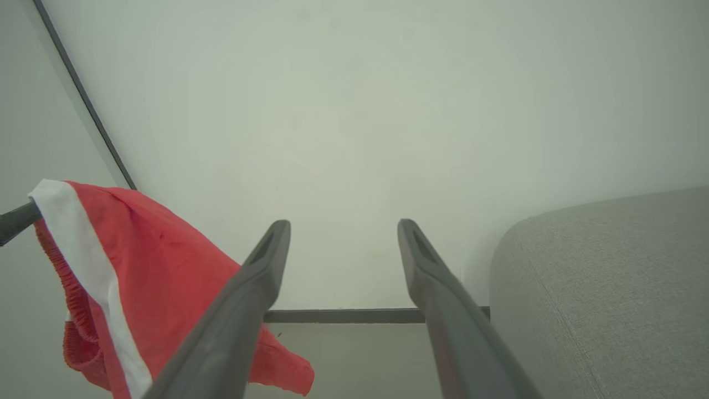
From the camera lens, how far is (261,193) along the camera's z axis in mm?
667

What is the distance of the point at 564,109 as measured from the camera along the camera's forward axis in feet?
1.399

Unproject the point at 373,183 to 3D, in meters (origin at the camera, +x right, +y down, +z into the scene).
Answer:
(0.039, -0.081, 0.578)

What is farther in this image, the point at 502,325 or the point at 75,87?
the point at 75,87

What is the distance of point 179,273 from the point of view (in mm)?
226

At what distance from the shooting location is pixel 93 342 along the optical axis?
20.5 cm

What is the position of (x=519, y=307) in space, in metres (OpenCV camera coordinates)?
(0.214, 0.111, 0.349)

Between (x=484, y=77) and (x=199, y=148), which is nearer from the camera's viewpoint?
(x=484, y=77)

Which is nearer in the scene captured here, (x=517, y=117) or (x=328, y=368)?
(x=517, y=117)

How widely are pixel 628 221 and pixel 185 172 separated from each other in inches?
34.73

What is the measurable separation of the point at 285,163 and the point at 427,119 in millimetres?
318

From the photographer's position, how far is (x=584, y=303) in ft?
0.890

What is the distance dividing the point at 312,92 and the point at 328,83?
0.037 metres

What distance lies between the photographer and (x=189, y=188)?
0.720 m

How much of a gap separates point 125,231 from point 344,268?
0.538m

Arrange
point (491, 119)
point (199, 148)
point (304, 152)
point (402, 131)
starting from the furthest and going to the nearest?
point (199, 148) > point (304, 152) > point (402, 131) > point (491, 119)

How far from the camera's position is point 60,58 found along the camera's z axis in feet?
1.986

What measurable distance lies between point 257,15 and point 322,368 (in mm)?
781

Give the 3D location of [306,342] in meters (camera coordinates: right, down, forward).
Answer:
(-0.141, 0.348, 0.780)

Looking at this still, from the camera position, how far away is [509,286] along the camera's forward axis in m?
0.388

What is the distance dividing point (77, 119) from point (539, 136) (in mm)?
1036

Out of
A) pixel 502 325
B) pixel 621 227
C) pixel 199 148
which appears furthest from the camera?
pixel 199 148

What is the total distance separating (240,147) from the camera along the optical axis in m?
0.623
